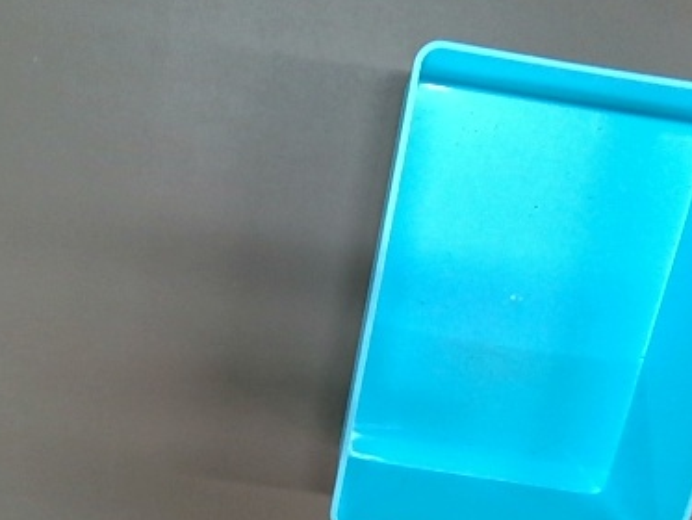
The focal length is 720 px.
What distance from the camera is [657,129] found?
54.0 centimetres

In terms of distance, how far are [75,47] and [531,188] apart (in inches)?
13.51

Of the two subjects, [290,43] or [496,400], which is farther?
[496,400]

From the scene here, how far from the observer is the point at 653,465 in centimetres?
53.0

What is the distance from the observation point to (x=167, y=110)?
521 mm

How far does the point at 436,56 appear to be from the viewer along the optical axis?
44.8 cm

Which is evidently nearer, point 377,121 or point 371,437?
point 377,121

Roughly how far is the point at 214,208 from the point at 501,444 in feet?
0.967

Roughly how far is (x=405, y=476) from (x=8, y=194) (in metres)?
0.375

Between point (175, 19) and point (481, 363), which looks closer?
point (175, 19)

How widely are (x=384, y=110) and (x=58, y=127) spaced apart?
0.237 m

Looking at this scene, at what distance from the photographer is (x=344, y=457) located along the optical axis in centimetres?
47.4

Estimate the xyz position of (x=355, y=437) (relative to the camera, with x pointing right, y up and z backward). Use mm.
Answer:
(7, -144, -574)

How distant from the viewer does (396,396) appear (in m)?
0.569

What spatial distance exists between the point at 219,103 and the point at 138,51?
67 millimetres

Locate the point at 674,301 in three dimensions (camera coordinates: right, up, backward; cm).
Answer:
(24.1, -3.2, -54.9)

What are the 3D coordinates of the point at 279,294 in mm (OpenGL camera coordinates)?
(-52, -27, -548)

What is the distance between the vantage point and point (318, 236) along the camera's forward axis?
1.780ft

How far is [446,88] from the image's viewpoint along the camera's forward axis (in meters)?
0.528

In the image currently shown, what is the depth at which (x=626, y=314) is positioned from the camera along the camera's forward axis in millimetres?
565

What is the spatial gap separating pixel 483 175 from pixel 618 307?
5.78 inches
